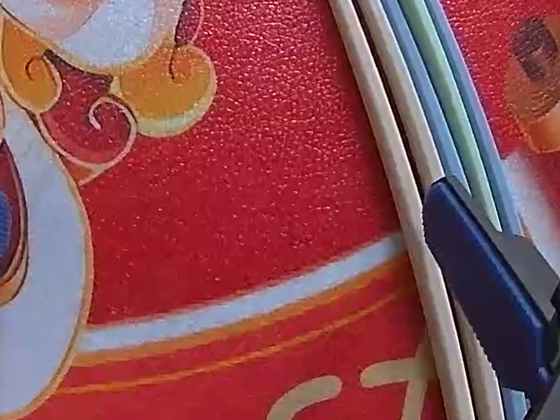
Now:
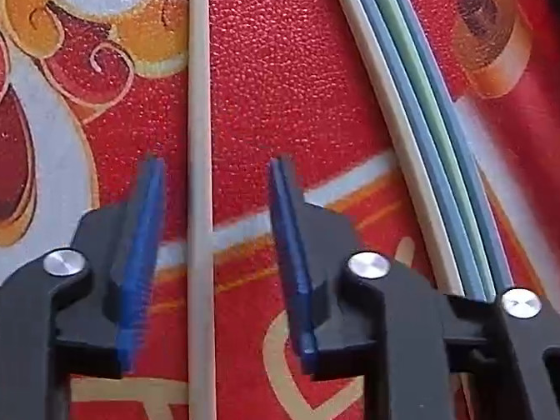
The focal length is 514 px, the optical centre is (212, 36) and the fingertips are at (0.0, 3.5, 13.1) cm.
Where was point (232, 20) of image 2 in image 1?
[250, 71]
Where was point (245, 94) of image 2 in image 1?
[261, 156]
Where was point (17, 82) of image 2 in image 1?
[11, 137]
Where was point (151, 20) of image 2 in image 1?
[157, 71]
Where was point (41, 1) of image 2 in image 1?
[38, 49]
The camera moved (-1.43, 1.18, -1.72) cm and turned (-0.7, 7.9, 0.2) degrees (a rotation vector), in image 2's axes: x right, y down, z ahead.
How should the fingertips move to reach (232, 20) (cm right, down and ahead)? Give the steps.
Match in image 1: (250, 71)
Lens distortion: small
Without the rotation = (250, 71) rotated by (0.7, -7.9, -0.2) degrees = (179, 65)
Shift in x = 179 - 232 = -53 px
Pixels from centre = 179 - 212 = -33 px
Depth = (focal length × move right - pixels from centre × move ahead) / shift = (514 × (-1.43) - (-33) × (-1.72)) / (-53) = (-735.02 - 56.76) / (-53) = -791.78 / (-53) = 14.9 cm
Right of the camera = (x - centre x) × depth / focal length = (232 - 212) × 14.9 / 514 = 0.6 cm
Down from the camera = (y - centre y) × depth / focal length = (20 - 36) × 14.9 / 514 = -0.5 cm
From the fingertips = (right, down, depth) - fingertips = (0.6, -0.5, 14.9) - (0.0, 3.5, 13.1) = (0.6, -4.0, 1.8) cm
Between the fingers? no
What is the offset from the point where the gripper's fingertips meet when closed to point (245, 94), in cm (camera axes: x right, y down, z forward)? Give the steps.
Match in image 1: (261, 156)
Lens distortion: small
Without the rotation = (261, 156) rotated by (0.7, -7.9, -0.2) degrees = (190, 149)
Shift in x = 190 - 245 = -55 px
Pixels from centre = 190 - 212 = -22 px
Depth = (focal length × move right - pixels from centre × move ahead) / shift = (514 × (-1.43) - (-22) × (-1.72)) / (-55) = (-735.02 - 37.84) / (-55) = -772.86 / (-55) = 14.1 cm
Right of the camera = (x - centre x) × depth / focal length = (245 - 212) × 14.1 / 514 = 0.9 cm
Down from the camera = (y - centre y) × depth / focal length = (94 - 36) × 14.1 / 514 = 1.6 cm
From the fingertips = (right, down, depth) - fingertips = (0.9, 1.6, 14.1) - (0.0, 3.5, 13.1) = (0.9, -1.9, 1.0) cm
Between the fingers? maybe
